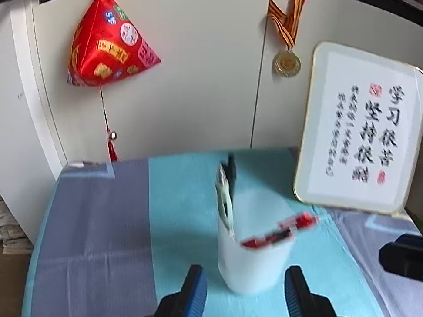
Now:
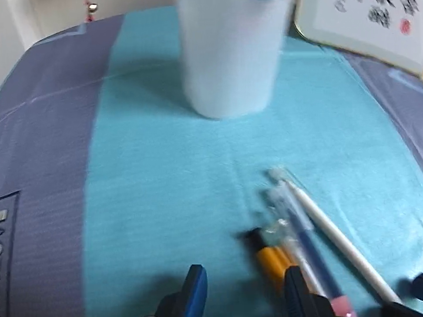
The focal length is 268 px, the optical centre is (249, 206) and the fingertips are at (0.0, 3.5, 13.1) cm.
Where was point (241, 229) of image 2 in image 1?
out of view
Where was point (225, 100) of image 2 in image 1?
[249, 284]
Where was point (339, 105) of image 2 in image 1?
[326, 269]
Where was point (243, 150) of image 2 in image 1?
out of view
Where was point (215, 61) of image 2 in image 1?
[244, 263]
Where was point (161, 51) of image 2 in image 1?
[193, 223]
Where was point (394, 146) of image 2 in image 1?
[363, 296]
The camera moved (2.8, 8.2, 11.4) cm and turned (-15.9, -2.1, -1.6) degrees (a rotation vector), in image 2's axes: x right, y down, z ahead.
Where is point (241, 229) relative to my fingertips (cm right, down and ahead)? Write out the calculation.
Same point in image 1: out of view, so can't triangulate
Estimated depth ≈ 15.1 cm
Right of the camera = (x - centre x) × depth / focal length = (241 - 249) × 15.1 / 268 = -0.5 cm
Down from the camera = (y - centre y) × depth / focal length = (229 - 206) × 15.1 / 268 = 1.3 cm
From the fingertips = (right, down, depth) - fingertips = (-0.5, 1.3, 15.1) - (0.0, 3.5, 13.1) = (-0.5, -2.2, 2.0) cm
If I closed now, would that point be between the fingertips? no
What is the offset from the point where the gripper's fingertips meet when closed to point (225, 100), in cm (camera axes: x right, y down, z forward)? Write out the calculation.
Same point in image 1: (249, 284)
Lens distortion: too large to triangulate
Estimated depth ≈ 17.6 cm
Right of the camera ≈ -1.7 cm
Down from the camera ≈ -7.4 cm
From the fingertips = (right, down, depth) - fingertips = (-1.7, -7.4, 17.6) - (0.0, 3.5, 13.1) = (-1.7, -10.9, 4.5) cm
If I closed now, would that point be between the fingertips? no
